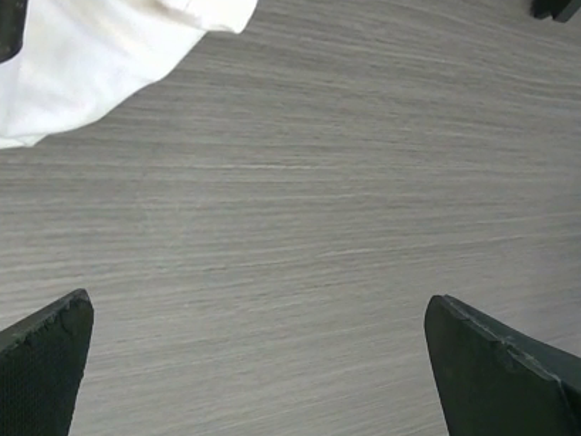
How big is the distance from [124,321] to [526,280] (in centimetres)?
33.8

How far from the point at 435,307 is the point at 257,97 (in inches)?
6.79

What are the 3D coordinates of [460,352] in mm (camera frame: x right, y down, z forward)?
(37, 30, 122)

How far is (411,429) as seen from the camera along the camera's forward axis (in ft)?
1.40

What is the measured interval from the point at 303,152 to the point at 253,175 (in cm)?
3.3

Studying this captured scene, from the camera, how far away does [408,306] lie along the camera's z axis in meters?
0.39

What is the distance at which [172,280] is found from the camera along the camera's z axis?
280 millimetres

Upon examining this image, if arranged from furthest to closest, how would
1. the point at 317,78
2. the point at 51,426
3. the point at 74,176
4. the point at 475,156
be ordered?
the point at 475,156
the point at 317,78
the point at 74,176
the point at 51,426

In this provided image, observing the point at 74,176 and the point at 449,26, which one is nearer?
the point at 74,176

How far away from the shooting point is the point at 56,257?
0.24m

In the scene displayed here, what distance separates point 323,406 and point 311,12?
24.3cm

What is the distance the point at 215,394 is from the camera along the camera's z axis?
12.31 inches

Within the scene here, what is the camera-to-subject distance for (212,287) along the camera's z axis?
0.965 ft

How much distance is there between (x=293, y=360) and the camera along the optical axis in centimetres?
33.9

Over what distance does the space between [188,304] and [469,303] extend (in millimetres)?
237

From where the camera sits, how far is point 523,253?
452 mm

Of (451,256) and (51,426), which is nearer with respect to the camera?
(51,426)

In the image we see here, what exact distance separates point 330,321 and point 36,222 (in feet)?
0.61

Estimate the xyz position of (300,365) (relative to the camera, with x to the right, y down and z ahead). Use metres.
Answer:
(0.006, 0.092, 0.345)

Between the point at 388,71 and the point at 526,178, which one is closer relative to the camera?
the point at 388,71

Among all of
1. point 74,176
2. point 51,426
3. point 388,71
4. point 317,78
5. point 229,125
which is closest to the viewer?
point 51,426

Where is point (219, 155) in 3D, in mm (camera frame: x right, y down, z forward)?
(-35, -31, 277)

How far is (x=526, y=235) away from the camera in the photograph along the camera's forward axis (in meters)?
0.45
